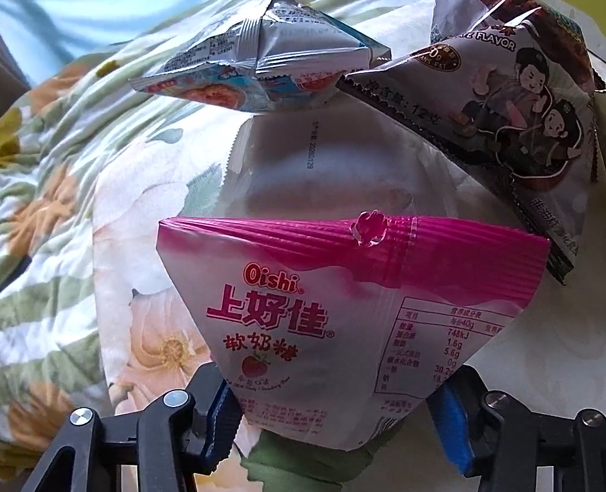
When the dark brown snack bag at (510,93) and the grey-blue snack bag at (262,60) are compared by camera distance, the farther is the grey-blue snack bag.
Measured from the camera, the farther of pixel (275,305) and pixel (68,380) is pixel (68,380).
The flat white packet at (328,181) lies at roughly 132mm from the camera.
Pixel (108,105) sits 684mm from the camera.
